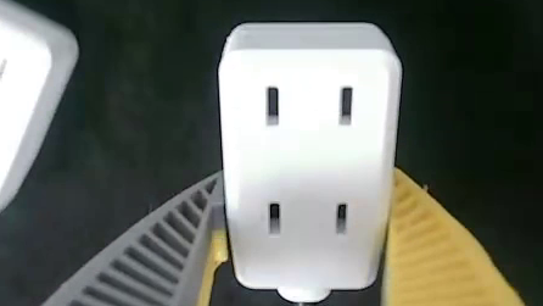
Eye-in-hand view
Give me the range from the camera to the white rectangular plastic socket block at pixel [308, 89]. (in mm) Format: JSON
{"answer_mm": 98}
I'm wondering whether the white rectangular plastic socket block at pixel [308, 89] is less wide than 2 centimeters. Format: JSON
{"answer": false}
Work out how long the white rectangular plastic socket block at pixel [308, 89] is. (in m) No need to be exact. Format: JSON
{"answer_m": 0.06}
